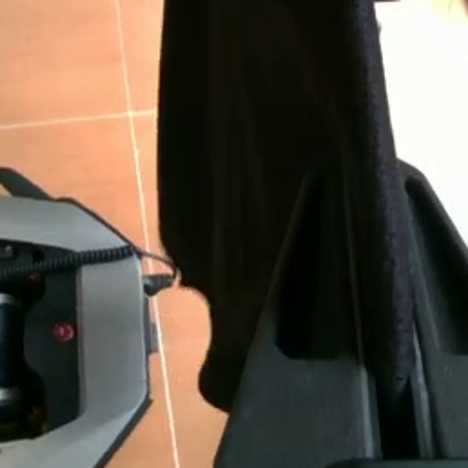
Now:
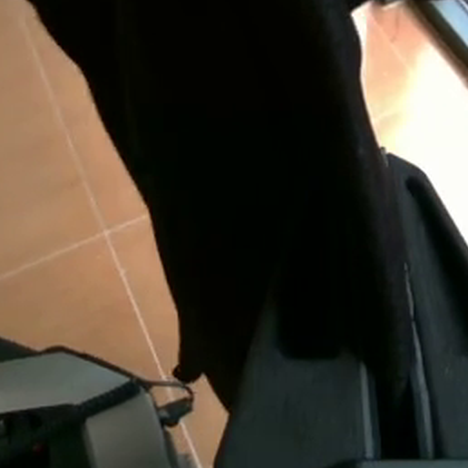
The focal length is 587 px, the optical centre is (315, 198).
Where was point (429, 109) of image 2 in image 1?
[451, 90]
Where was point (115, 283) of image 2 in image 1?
[128, 160]
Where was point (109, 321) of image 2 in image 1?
[114, 192]
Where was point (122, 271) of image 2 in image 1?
[137, 151]
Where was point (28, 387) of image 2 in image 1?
[39, 224]
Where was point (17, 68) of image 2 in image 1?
out of view
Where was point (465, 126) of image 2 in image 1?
out of view
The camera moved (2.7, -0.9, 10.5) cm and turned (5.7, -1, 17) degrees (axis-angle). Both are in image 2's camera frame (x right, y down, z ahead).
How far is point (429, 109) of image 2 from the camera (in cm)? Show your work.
Same point in image 1: (451, 90)
Lens distortion: small
With the camera's turn undone = (451, 90) rotated by (-5.7, 1, -17) degrees = (431, 112)
Shift in y = 112 - 109 = 3 px, too small to triangulate
Depth by eye ~ 132.9 cm
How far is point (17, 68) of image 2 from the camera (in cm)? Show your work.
Same point in image 1: out of view, so can't triangulate
Depth by eye ~ 136.4 cm
